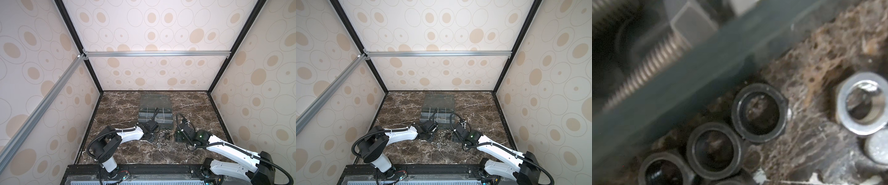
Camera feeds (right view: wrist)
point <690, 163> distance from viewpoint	8 centimeters
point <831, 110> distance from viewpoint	8 centimeters
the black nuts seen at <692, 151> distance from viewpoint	8 centimeters
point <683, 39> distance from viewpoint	7 centimeters
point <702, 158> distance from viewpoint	8 centimeters
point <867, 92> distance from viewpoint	8 centimeters
